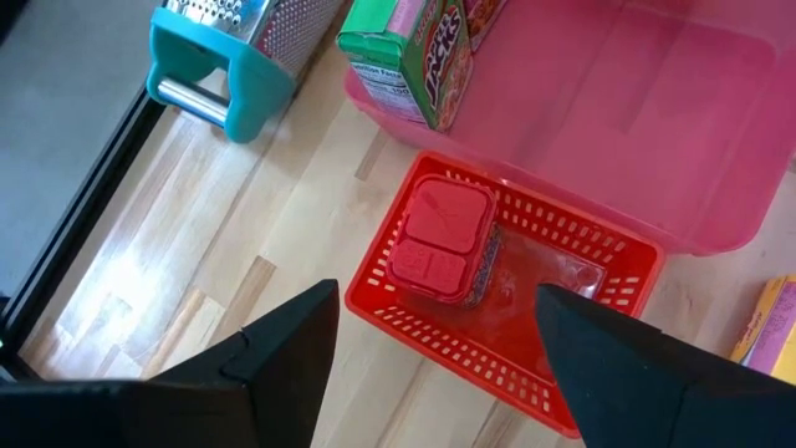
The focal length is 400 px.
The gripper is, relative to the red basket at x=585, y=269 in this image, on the left.
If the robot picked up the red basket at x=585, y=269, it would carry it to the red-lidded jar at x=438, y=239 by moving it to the left in the frame.
